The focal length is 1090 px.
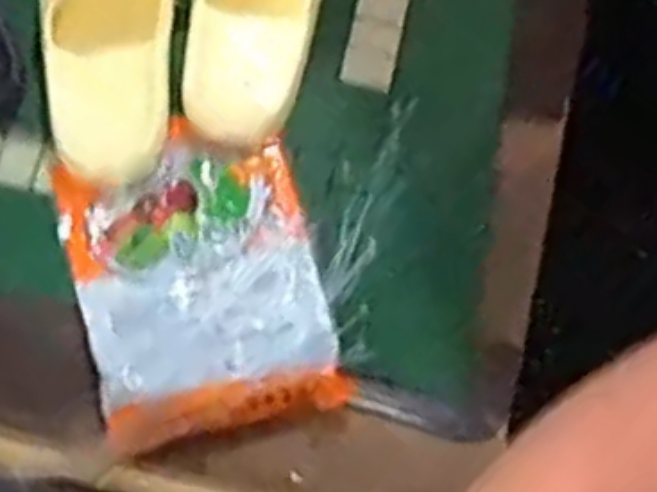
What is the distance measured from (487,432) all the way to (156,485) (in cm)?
22.2

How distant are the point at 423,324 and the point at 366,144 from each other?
0.466 ft

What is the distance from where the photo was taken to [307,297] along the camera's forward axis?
765mm

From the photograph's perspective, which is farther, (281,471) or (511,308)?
(511,308)

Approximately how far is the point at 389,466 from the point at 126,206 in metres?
0.262

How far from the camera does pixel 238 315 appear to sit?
2.490ft

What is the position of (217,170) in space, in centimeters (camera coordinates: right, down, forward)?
(-8.4, -5.5, 80.4)

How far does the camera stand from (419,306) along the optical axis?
2.533ft

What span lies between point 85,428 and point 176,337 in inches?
3.51

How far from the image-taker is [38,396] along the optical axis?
742 mm

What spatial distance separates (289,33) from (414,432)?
313 mm

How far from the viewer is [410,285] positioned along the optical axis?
0.777 metres

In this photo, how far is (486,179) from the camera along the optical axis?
832 millimetres

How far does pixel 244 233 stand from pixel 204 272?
1.66 inches

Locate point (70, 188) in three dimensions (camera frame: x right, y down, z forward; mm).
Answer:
(-188, -41, 772)

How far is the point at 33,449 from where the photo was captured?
0.684m

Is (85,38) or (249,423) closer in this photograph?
(249,423)

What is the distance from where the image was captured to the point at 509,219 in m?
0.827

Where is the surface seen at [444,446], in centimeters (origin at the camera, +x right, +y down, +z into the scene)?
(7.3, 13.1, 72.5)

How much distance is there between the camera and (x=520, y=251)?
2.680 ft
